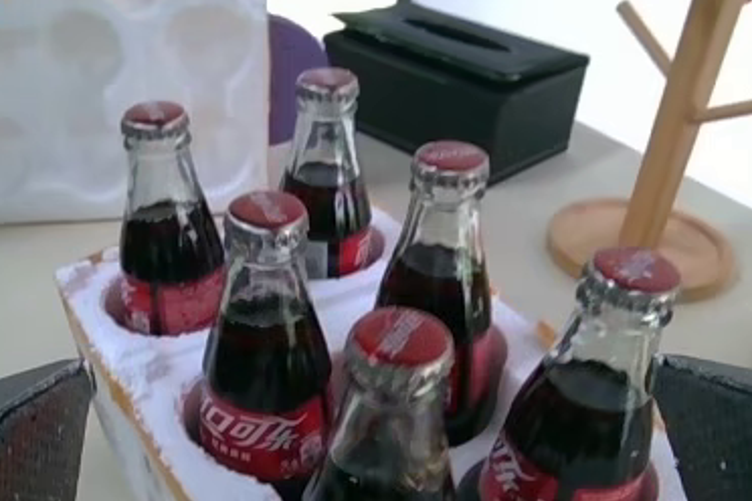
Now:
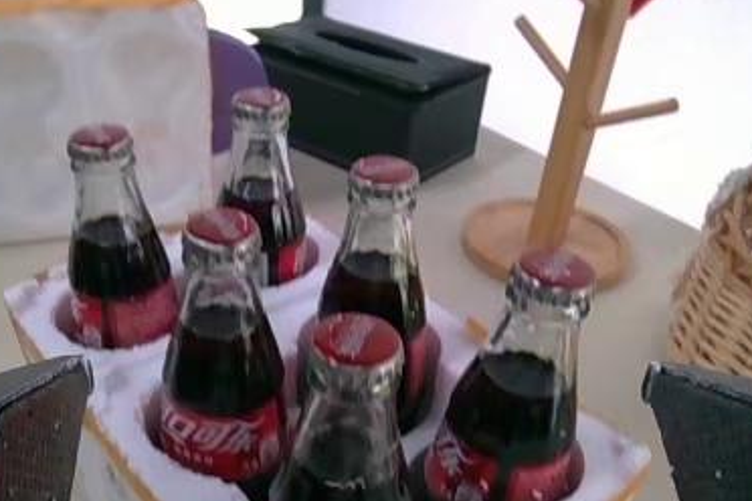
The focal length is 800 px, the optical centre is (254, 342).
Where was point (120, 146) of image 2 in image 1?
[174, 124]
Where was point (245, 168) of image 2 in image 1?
[308, 152]
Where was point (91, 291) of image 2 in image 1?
[141, 275]
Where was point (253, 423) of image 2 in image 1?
[294, 420]
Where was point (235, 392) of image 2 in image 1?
[275, 387]
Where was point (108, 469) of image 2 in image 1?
[144, 459]
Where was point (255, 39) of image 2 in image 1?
[341, 25]
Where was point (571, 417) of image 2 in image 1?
[645, 436]
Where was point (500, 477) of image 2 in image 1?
[560, 498]
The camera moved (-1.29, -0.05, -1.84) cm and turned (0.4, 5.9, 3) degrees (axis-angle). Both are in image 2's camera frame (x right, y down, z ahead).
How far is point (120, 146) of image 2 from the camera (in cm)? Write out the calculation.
In image 1: (174, 124)
Lens distortion: small
Without the rotation = (174, 124) rotated by (-0.4, -5.9, -3) degrees = (78, 133)
Disparity in x = 78 − 120 = -42 px
Pixels from centre = 78 − 254 = -176 px
Depth = (focal length × move right − pixels from centre × move ahead) ÷ disparity = (800 × (-1.29) − (-176) × (-1.84)) ÷ (-42) = (-1032 − 323.84) ÷ (-42) = -1355.84 ÷ (-42) = 32.3 cm
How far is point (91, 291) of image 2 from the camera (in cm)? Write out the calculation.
In image 1: (141, 275)
Lens distortion: small
Without the rotation = (141, 275) rotated by (-0.4, -5.9, -3) degrees = (52, 288)
Disparity in x = 52 − 91 = -39 px
Pixels from centre = 52 − 254 = -202 px
Depth = (focal length × move right − pixels from centre × move ahead) ÷ disparity = (800 × (-1.29) − (-202) × (-1.84)) ÷ (-39) = (-1032 − 371.68) ÷ (-39) = -1403.68 ÷ (-39) = 36.0 cm
